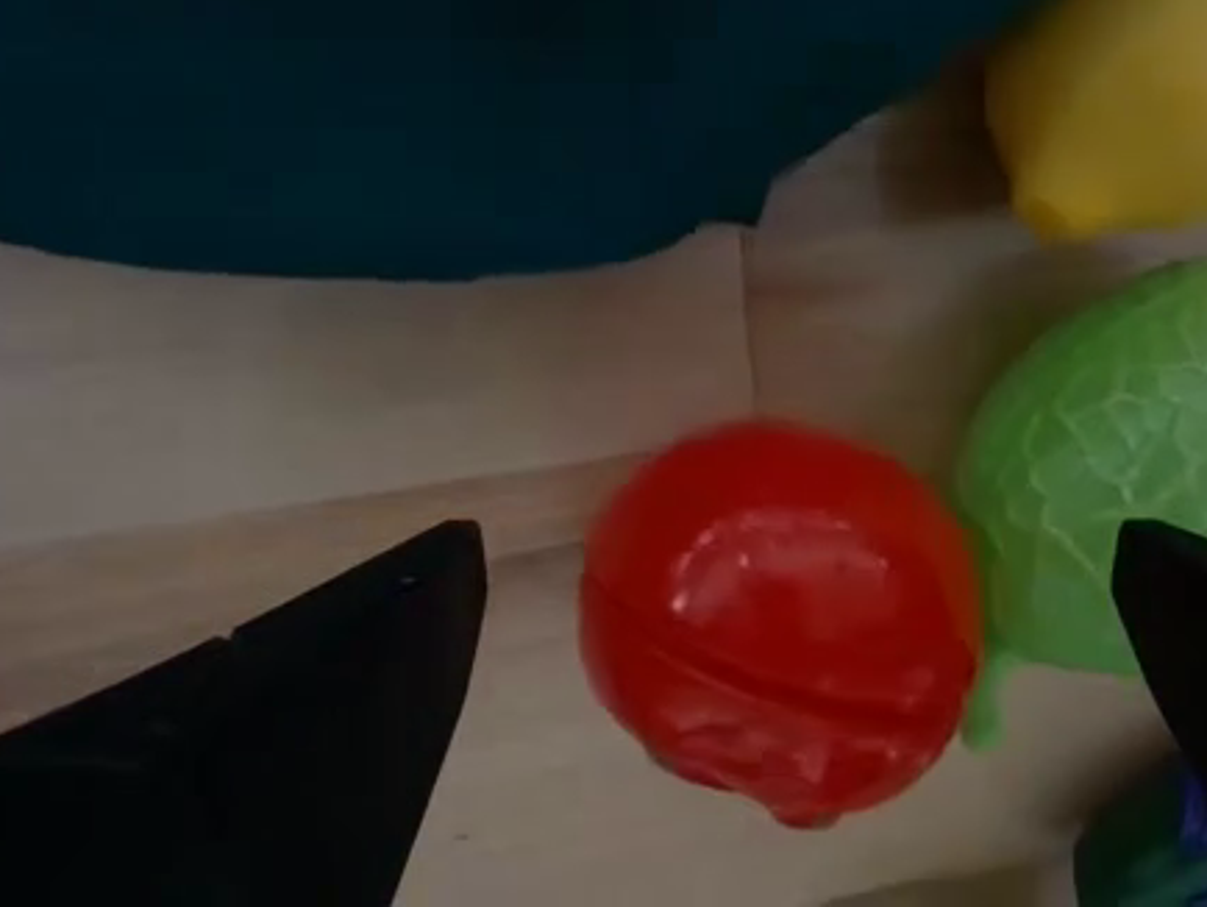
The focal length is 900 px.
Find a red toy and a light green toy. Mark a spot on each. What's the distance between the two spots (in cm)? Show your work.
Red toy: at (782, 613), depth ~ 10.7 cm
Light green toy: at (1186, 463), depth ~ 11.4 cm
Offset across the image ~ 5.5 cm
Depth offset = 11.4 - 10.7 = 0.7 cm
Total distance = sqrt(offset across the image**2 + depth offset**2) = sqrt(5.5**2 + 0.7**2) = 5.5 cm
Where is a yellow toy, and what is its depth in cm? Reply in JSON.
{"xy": [1175, 59], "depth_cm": 10.5}
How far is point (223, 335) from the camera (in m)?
0.128
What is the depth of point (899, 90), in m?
0.108
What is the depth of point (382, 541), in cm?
13.9
